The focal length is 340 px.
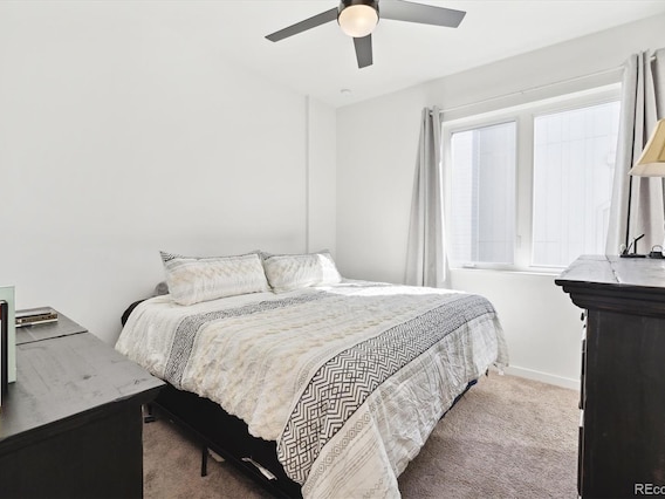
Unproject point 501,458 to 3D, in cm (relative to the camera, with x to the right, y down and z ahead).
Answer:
(89, 110, 176)

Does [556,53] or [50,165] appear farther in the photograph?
[556,53]

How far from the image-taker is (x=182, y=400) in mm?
1862

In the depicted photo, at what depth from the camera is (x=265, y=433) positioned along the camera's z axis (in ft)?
4.15

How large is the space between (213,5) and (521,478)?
10.9 feet

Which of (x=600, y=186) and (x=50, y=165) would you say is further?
(x=600, y=186)

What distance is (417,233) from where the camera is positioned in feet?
11.0

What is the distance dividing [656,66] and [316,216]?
3.02 m

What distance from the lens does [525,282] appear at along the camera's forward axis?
2.85 metres

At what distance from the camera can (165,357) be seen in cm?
186

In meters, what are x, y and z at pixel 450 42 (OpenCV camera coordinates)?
(0.94, -1.65, 2.67)

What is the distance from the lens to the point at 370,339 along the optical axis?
4.95 ft

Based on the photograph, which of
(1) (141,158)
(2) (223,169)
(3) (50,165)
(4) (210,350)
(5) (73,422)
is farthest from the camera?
(2) (223,169)

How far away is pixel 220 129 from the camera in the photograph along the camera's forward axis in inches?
118

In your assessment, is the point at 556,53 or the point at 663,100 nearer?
the point at 663,100

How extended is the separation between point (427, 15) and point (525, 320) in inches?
95.9

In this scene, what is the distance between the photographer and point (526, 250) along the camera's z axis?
2.95m

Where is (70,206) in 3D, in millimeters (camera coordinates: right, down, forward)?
(-1662, -272, 2153)

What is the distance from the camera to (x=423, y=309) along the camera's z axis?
2004 mm

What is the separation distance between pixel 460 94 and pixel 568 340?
2.35m

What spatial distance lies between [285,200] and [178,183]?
3.68ft

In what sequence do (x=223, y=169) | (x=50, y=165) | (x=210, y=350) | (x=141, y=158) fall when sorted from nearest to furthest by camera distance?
(x=210, y=350) < (x=50, y=165) < (x=141, y=158) < (x=223, y=169)

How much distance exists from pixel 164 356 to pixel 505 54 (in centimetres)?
344
